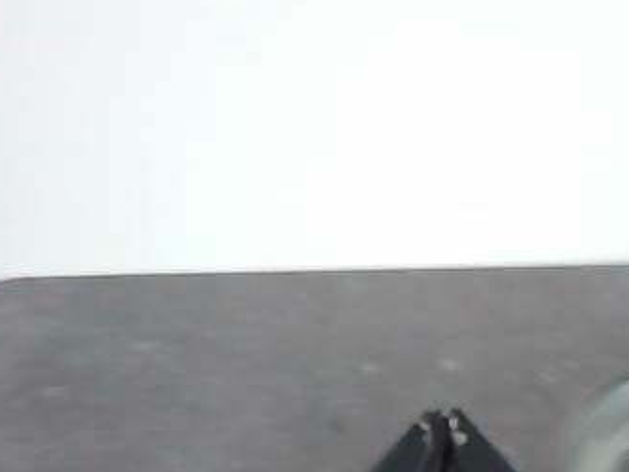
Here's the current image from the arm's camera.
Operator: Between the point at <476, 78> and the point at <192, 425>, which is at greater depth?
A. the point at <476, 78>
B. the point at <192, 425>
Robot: A.
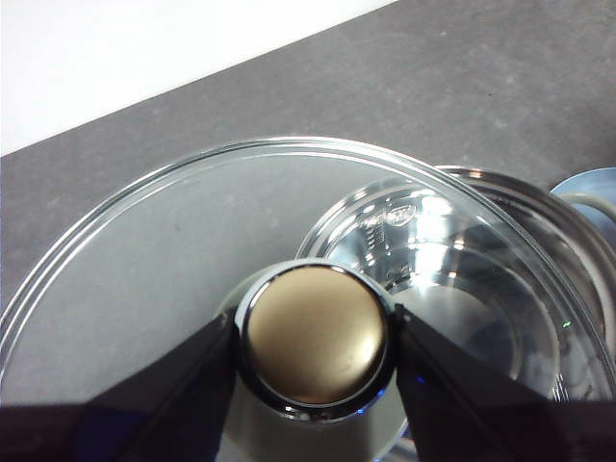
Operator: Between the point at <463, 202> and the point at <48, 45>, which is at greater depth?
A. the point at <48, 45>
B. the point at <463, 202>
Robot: A.
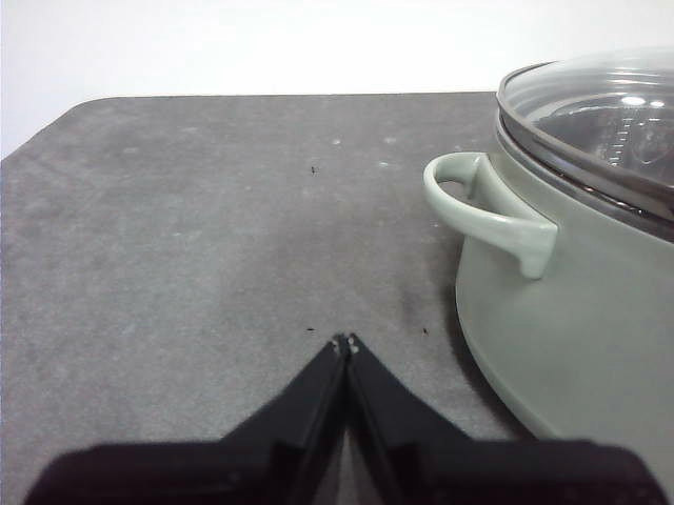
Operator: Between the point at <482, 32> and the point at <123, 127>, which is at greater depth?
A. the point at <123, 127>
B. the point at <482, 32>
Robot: B.
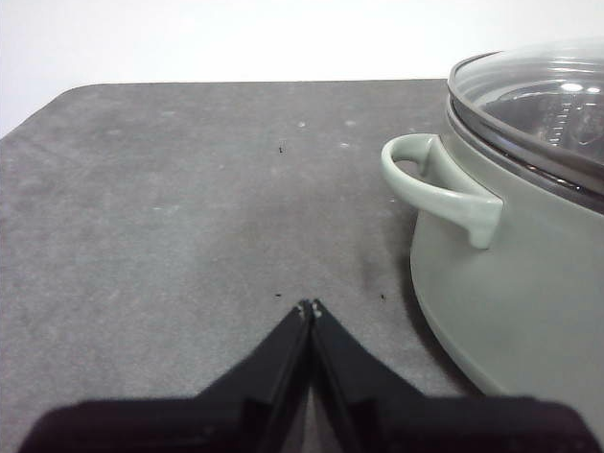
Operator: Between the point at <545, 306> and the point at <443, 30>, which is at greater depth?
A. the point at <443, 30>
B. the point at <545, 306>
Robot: A.
